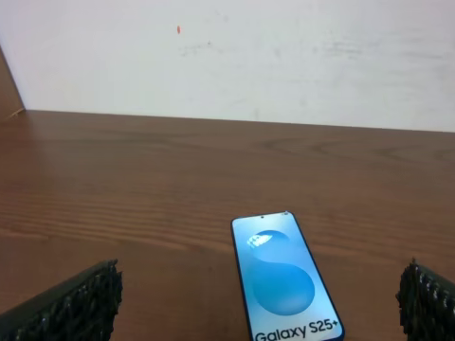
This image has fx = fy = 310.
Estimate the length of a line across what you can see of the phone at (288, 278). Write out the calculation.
Physical span: about 7.3 cm
Edge pixels: (242, 287), (318, 273)
Span in the image = sqrt((318 - 242)^2 + (287 - 273)^2) = 77 px
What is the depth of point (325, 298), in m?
0.268
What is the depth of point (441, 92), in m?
0.567
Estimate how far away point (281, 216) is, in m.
0.359
